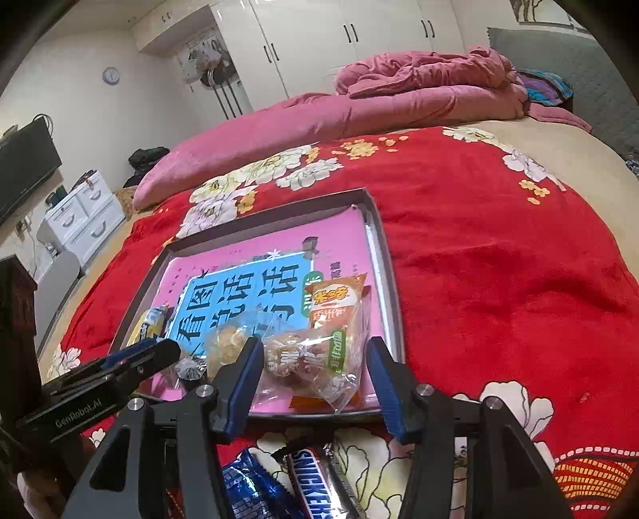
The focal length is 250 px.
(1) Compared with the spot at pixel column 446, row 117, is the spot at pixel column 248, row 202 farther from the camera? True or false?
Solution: False
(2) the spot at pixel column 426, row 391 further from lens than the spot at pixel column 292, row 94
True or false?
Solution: False
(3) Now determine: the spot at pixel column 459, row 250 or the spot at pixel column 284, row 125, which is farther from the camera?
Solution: The spot at pixel column 284, row 125
